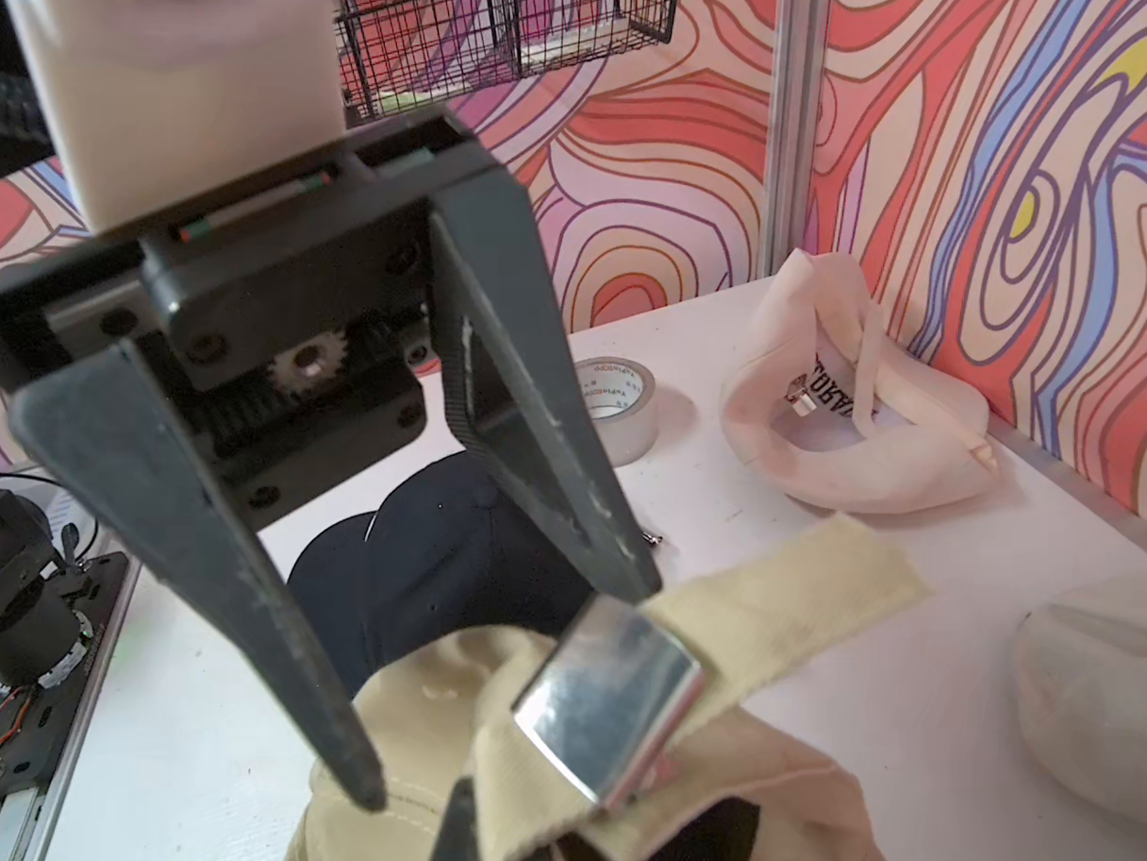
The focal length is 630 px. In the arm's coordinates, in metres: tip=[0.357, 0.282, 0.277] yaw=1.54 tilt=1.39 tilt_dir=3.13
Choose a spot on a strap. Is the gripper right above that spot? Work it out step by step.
Strap: pixel (757, 616)
Going straight down, the gripper lands at: (502, 810)
Error right in the picture ≈ 0.039 m
Error up in the picture ≈ 0.011 m
Picture right, in the arm's axes = (cos(yaw), sin(yaw)) = (cos(1.54), sin(1.54)) = (0.031, 1.000)
Picture up, in the arm's axes = (-sin(yaw), cos(yaw)) = (-1.000, 0.031)
Move = error right × picture right + error up × picture up = 0.039 × (0.031, 1.000) + 0.011 × (-1.000, 0.031) = (-0.010, 0.039) m
Target = tip + move = (0.357, 0.282) + (-0.010, 0.039) = (0.347, 0.321) m
Distance to move = √((-0.010)² + 0.039²) = 0.040 m
Lined up (within 0.02 m)? 0.040 ≥ 0.02, so no
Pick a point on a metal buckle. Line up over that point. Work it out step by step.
Metal buckle: pixel (606, 699)
Going straight down, the gripper lands at: (502, 810)
Error right in the picture ≈ 0.016 m
Error up in the picture ≈ 0.002 m
Picture right, in the arm's axes = (cos(yaw), sin(yaw)) = (cos(1.54), sin(1.54)) = (0.031, 1.000)
Picture up, in the arm's axes = (-sin(yaw), cos(yaw)) = (-1.000, 0.031)
Move = error right × picture right + error up × picture up = 0.016 × (0.031, 1.000) + 0.002 × (-1.000, 0.031) = (-0.002, 0.016) m
Target = tip + move = (0.357, 0.282) + (-0.002, 0.016) = (0.355, 0.298) m
Distance to move = √((-0.002)² + 0.016²) = 0.016 m
Lined up to begin with (within 0.02 m)? 0.016 < 0.02, so yes
